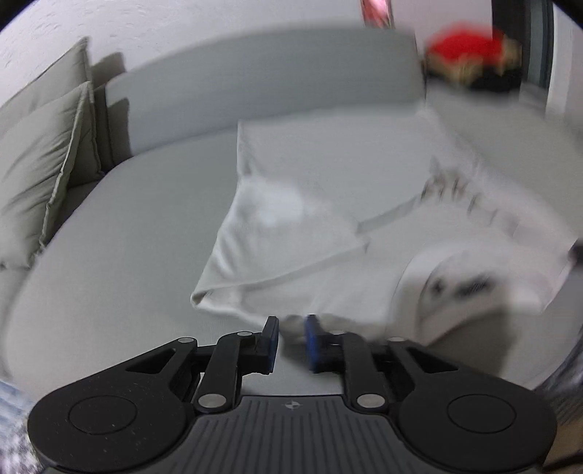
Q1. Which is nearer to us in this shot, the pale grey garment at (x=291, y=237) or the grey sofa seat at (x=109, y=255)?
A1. The pale grey garment

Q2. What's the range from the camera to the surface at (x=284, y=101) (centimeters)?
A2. Roughly 55.3 cm

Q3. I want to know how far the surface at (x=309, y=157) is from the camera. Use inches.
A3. Roughly 14.8 in

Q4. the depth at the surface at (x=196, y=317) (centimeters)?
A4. Roughly 19.7 cm

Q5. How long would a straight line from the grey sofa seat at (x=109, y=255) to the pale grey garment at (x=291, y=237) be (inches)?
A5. Roughly 9.5 in

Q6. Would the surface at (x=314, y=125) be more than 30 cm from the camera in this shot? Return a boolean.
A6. True

